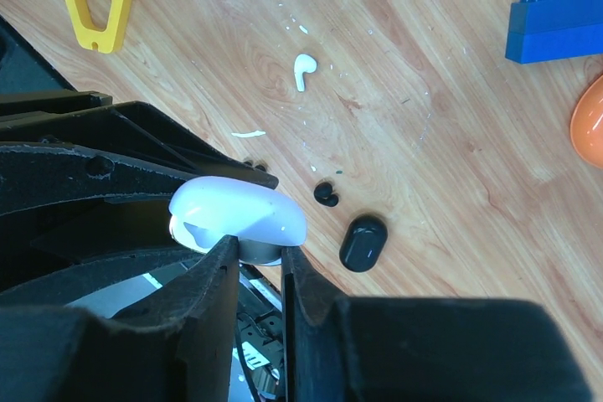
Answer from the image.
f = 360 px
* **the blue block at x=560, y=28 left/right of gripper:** Right.
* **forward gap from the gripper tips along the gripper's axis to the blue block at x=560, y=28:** 157 millimetres.
